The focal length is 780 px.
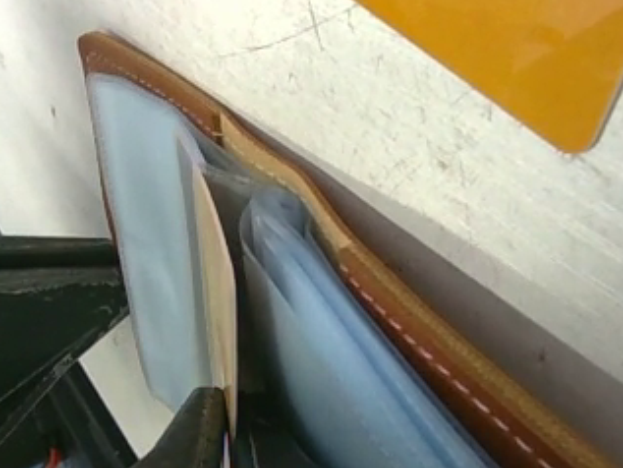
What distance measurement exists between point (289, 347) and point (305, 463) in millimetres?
16

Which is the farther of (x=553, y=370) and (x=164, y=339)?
(x=164, y=339)

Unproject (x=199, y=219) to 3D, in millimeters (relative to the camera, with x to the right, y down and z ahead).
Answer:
(-20, -3, 139)

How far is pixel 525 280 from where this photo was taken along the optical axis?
8.6cm

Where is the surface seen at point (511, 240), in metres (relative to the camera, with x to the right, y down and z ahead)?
(0.021, 0.001, 0.086)

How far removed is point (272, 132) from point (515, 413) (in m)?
0.062

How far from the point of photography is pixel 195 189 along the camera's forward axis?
135 mm

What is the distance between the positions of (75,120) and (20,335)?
62 millimetres

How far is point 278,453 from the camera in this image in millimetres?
105

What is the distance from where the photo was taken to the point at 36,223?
31.4 centimetres

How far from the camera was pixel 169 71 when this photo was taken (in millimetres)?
147

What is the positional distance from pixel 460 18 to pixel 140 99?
0.087m

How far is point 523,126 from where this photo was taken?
80mm

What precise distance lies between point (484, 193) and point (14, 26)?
0.194m

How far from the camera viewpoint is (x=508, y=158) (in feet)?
0.271

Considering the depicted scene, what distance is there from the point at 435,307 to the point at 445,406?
0.059 ft

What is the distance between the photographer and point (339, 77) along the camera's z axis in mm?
103

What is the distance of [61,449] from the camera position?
408 millimetres

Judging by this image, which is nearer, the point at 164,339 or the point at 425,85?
the point at 425,85

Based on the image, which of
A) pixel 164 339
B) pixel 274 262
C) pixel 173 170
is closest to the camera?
pixel 274 262

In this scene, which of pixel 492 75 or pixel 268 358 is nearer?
pixel 492 75

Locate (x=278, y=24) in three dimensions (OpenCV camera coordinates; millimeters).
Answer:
(-5, -29, 111)

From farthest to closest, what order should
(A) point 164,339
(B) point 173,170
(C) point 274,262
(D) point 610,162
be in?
1. (A) point 164,339
2. (B) point 173,170
3. (C) point 274,262
4. (D) point 610,162
